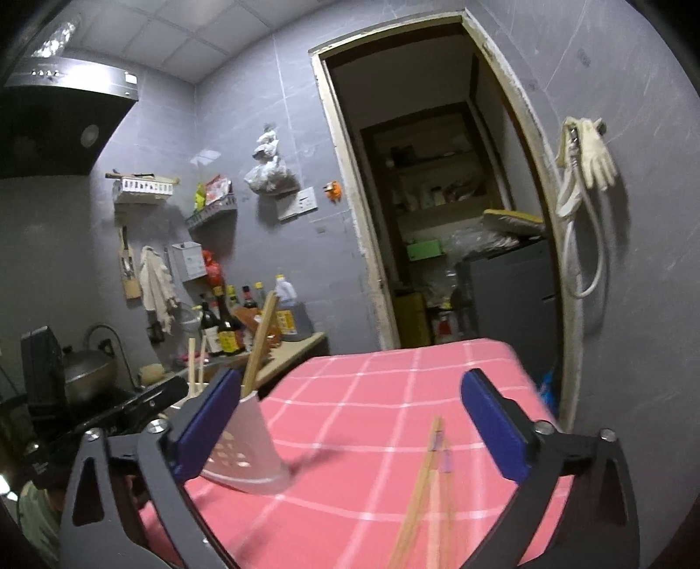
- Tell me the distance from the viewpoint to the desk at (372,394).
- Maybe 43.8 cm.
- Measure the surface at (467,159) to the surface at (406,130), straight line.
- roughly 57.6 cm
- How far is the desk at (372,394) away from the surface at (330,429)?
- Somewhere around 10.5 cm.
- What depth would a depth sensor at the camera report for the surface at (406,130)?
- About 196.2 cm from the camera.
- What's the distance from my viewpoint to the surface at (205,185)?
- Its depth is about 107.3 cm.
